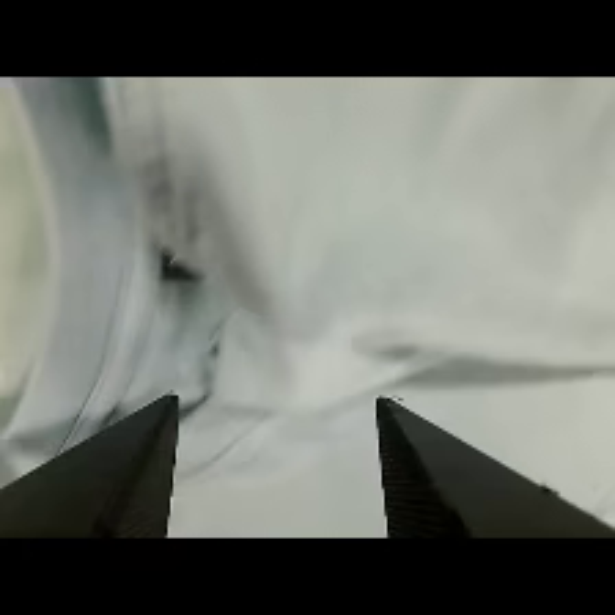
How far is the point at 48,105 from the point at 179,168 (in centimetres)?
4.1

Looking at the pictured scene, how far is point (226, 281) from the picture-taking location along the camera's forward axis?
0.225m

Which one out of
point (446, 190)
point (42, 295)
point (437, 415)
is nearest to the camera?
point (42, 295)

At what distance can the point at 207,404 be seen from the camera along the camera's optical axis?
243mm

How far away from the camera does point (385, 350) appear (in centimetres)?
26.9

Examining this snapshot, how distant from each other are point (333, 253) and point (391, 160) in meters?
0.038

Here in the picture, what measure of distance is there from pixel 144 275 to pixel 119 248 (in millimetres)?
12

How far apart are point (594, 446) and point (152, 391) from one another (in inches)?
10.39

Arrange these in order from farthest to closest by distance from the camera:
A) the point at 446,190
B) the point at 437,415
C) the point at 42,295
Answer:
1. the point at 437,415
2. the point at 446,190
3. the point at 42,295

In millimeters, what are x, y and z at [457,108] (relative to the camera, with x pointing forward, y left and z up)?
(237, -61, 75)

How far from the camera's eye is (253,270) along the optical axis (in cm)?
22.7

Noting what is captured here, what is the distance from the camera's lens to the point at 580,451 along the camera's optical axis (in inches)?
14.43

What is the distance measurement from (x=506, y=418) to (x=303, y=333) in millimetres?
134

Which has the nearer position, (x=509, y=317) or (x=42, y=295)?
(x=42, y=295)

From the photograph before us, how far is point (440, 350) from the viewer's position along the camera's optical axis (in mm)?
282

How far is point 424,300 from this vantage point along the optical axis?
26.6 centimetres

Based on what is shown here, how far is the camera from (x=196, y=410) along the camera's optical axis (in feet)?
0.795

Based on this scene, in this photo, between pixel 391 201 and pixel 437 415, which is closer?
pixel 391 201

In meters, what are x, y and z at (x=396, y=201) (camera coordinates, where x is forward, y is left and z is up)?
(0.240, -0.040, 0.042)

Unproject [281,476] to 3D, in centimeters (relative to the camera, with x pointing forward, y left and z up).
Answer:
(27.5, 0.2, -6.6)

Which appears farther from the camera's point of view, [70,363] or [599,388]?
[599,388]

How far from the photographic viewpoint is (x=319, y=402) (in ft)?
0.873

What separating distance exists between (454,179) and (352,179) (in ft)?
0.149
